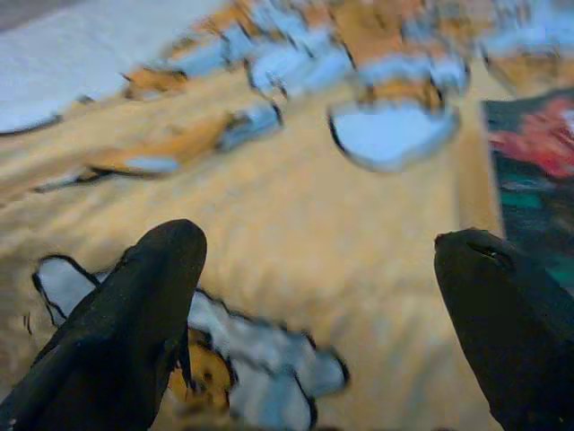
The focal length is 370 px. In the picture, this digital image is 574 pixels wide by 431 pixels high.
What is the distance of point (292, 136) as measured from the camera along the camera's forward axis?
1.276ft

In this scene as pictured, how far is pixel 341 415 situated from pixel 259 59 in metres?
0.479

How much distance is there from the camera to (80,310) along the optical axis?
0.210ft

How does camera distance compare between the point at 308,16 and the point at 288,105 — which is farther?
the point at 308,16

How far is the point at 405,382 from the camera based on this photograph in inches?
9.52

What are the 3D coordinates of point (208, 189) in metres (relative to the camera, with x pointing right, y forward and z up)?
(-0.077, 0.344, 0.026)

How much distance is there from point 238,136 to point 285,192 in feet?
0.338

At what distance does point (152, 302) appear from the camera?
0.227 ft

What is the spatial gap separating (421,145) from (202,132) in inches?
8.84

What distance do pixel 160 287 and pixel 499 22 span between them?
63.6 cm

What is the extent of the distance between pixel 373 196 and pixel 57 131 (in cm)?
38.7

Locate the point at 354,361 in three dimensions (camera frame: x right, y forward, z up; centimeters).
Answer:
(4.4, 25.3, -10.0)

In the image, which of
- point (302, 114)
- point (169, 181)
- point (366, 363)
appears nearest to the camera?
point (366, 363)

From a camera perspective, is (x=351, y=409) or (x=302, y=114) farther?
(x=302, y=114)

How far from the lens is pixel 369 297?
24.8cm

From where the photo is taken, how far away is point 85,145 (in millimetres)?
423

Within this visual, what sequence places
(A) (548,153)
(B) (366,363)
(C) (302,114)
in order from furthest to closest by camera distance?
(C) (302,114) > (A) (548,153) > (B) (366,363)

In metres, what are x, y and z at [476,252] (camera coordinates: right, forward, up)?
(0.042, 0.082, -0.008)

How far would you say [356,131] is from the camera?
14.91 inches

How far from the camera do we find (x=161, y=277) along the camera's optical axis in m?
0.073

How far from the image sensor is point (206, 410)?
33.7cm

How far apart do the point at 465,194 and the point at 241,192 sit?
0.625ft
